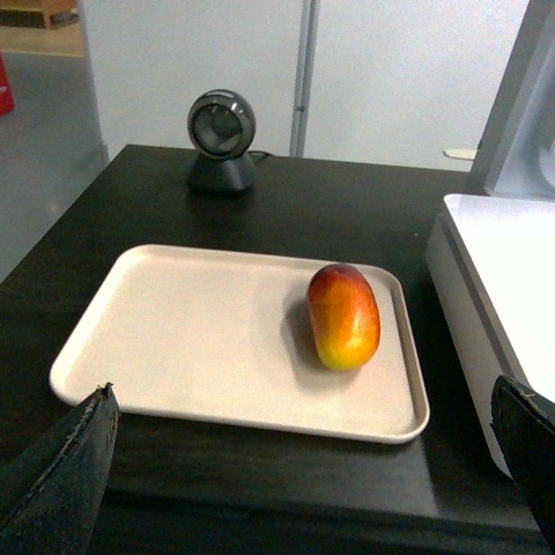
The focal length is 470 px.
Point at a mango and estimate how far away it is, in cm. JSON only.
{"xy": [342, 316], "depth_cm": 38.1}
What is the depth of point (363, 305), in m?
0.388
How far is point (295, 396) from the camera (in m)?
0.378
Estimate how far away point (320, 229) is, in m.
0.596
